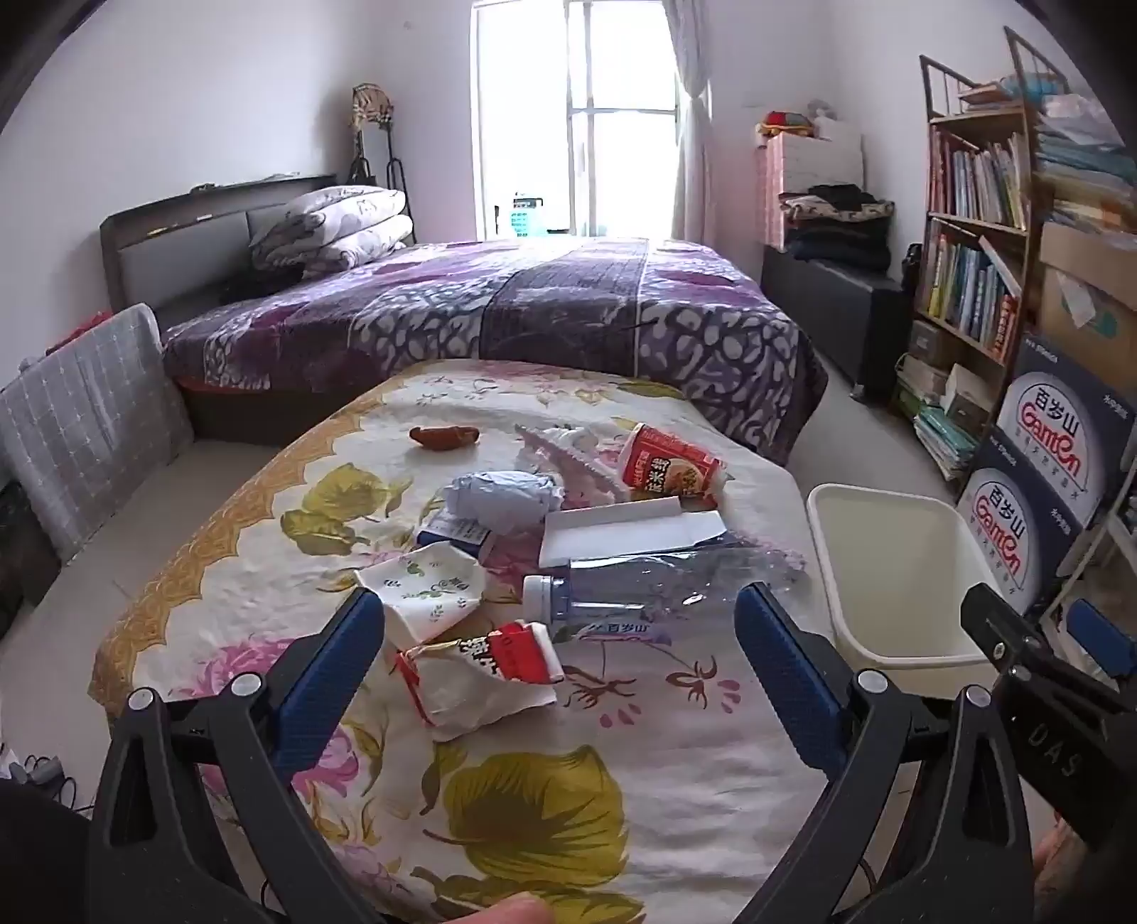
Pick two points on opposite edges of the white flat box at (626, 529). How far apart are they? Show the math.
Physical span ≈ 13.3 cm
Opposite edges: (543, 540), (721, 517)
Span in the image = √((721 − 543)² + (540 − 517)²) = 179 px
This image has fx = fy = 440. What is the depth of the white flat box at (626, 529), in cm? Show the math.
Depth = focal length × physical span ÷ span in the image = 440 × 13.3 ÷ 179 = 32.7 cm
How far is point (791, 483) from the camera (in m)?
0.417
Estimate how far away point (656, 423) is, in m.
0.513
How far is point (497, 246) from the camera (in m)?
1.583
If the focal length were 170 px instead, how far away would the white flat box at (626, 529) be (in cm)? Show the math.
Depth = focal length × physical span ÷ span in the image = 170 × 13.3 ÷ 179 = 12.6 cm
